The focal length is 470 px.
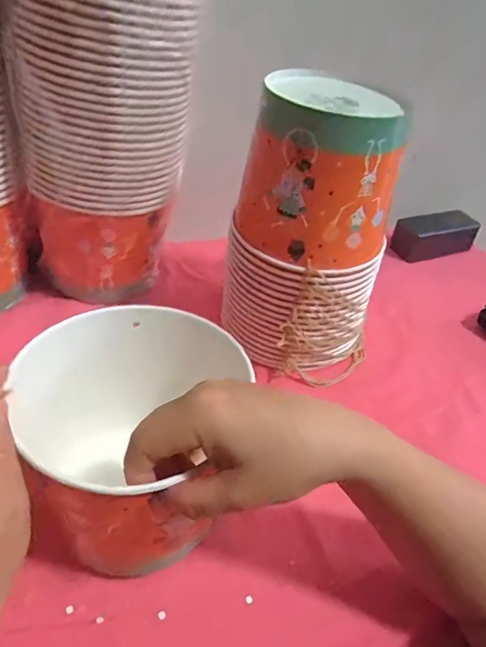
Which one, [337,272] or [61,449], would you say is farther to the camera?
[337,272]

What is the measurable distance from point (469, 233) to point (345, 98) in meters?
0.417

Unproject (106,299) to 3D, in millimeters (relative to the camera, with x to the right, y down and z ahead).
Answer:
(-162, -29, 563)

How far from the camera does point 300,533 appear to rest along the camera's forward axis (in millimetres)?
386

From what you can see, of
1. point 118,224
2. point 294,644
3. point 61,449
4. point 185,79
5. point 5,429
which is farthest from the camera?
point 118,224

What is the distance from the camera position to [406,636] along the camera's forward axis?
0.325 meters

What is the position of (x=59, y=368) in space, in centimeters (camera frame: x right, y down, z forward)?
(-14.2, 3.5, 36.5)

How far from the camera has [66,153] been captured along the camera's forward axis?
0.436 metres

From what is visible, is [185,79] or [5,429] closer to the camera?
[5,429]

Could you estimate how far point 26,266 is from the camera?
1.818 feet

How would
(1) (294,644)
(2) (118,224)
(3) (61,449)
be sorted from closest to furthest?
(1) (294,644) → (3) (61,449) → (2) (118,224)

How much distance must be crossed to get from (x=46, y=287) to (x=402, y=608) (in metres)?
0.495

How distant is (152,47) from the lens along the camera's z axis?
39.1cm

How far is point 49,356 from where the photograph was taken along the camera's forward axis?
14.13 inches

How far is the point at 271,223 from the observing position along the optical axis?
425mm

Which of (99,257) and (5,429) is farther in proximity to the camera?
(99,257)

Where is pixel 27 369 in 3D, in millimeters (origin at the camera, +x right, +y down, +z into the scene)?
(-160, 34, 351)

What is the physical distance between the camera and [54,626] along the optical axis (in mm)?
318

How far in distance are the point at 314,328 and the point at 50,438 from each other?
0.259 metres

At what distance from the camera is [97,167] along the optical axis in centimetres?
44.1

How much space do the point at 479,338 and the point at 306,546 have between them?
36.8 centimetres

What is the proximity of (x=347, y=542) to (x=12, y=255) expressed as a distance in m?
0.447

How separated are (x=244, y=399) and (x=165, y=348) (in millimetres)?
163
